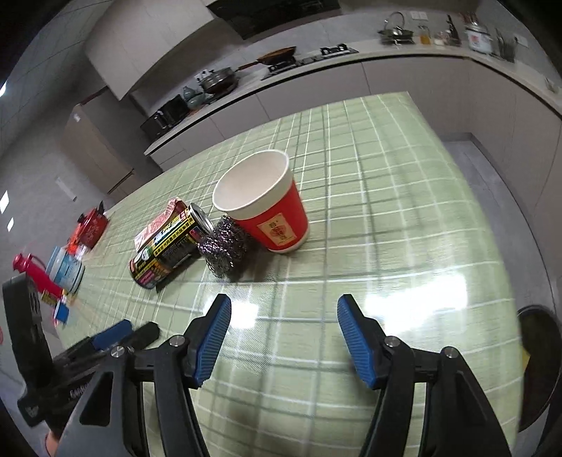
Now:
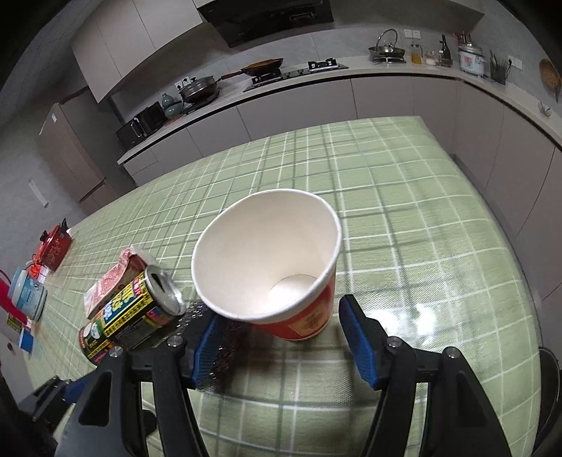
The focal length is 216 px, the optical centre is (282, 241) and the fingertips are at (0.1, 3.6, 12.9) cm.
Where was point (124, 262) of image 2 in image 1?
[171, 207]
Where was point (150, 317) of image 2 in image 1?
[192, 235]
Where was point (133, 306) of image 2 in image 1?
[179, 228]
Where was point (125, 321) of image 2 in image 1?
[172, 240]
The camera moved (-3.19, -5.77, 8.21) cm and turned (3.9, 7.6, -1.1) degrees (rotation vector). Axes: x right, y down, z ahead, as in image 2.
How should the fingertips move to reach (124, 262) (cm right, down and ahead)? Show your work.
In image 1: (171, 207)
Lens distortion: too large to triangulate
Depth: about 18.5 cm
Right of the camera: about -16.9 cm
Down from the camera: about 2.2 cm
Offset = (right, down, depth) - fingertips = (-16.9, 2.2, 18.5) - (0.1, 3.6, 12.9) = (-17.0, -1.4, 5.6) cm
Is that point where the fingertips would close? no
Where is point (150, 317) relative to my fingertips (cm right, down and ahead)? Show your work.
In image 1: (192, 235)
Lens distortion: too large to triangulate
Depth: about 15.0 cm
Right of the camera: about -11.1 cm
Down from the camera: about 6.5 cm
Offset = (right, down, depth) - fingertips = (-11.1, 6.5, 15.0) - (0.1, 3.6, 12.9) = (-11.2, 2.9, 2.1) cm
Is that point where the fingertips would close? no
